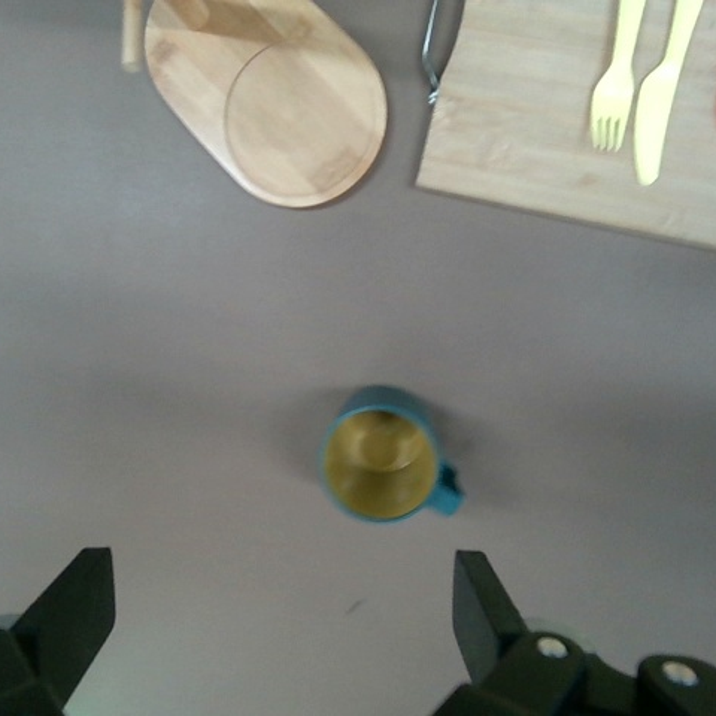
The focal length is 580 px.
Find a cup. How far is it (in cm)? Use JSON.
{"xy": [385, 470], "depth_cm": 48.0}
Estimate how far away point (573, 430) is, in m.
0.459
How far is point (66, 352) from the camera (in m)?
0.521
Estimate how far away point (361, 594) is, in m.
0.508
